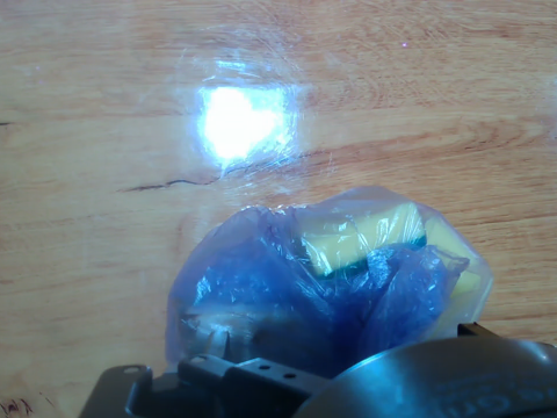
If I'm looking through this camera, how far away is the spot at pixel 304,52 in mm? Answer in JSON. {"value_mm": 424}
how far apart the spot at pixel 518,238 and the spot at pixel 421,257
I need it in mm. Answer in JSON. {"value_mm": 169}
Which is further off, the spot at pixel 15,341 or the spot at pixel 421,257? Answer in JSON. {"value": "spot at pixel 15,341"}
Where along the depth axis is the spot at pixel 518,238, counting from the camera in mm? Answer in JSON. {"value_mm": 436}
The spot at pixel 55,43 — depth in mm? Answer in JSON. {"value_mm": 414}
